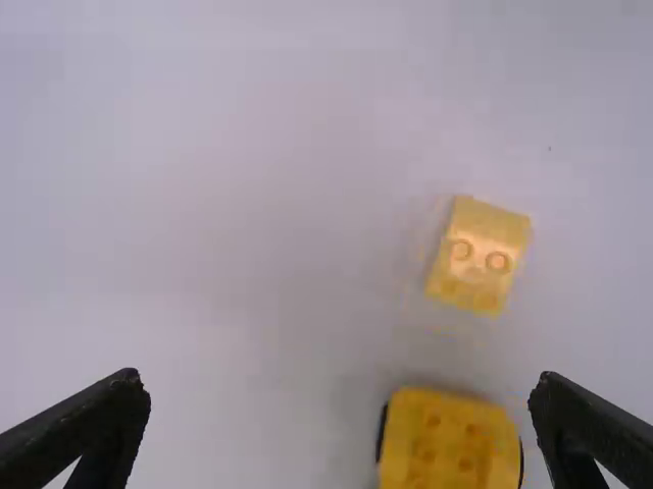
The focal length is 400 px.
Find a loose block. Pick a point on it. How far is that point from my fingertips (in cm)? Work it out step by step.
Where the fingertips would meet: at (337, 392), depth ≈ 9.5 cm
Loose block: at (480, 256), depth ≈ 15.1 cm
Ahead = object depth - fingertip depth = 15.1 - 9.5 = 5.6 cm
Right of the fingertips ≈ 5.4 cm
Down from the fingertips ≈ -3.2 cm
Distance = √(ahead² + right² + down²) = √(5.6² + 5.4² + (-3.2)²) = 8.4 cm
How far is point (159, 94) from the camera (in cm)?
19.3
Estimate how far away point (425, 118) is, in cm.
17.1
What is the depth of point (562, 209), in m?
0.165
